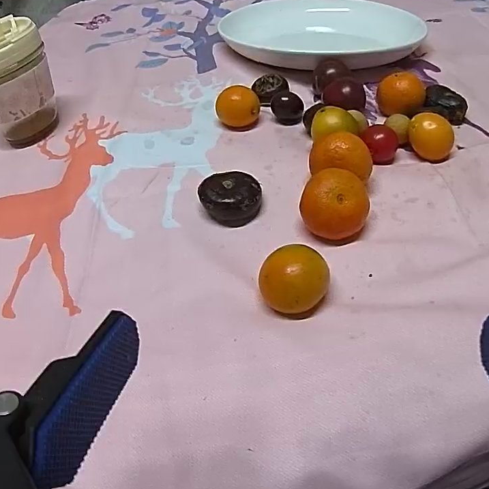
Q1. Is the small orange at pixel column 334, row 207's pixel x-coordinate less than half the image width?
A: yes B: no
A1. B: no

Q2. Someone told to hand over the left one of the dark wrinkled fruit at pixel column 232, row 198 and the cream lid, as seen in this photo, gives the dark wrinkled fruit at pixel column 232, row 198. Was that wrong?
A: no B: yes
A2. B: yes

Q3. Which is nearer the left edge of the frame, the small orange at pixel column 334, row 207 or the cream lid?
A: the cream lid B: the small orange
A3. A: the cream lid

Q4. Cropping in from just one edge, from which edge, bottom or top, would the cream lid survive longer than the dark wrinkled fruit at pixel column 232, row 198?
A: top B: bottom
A4. B: bottom

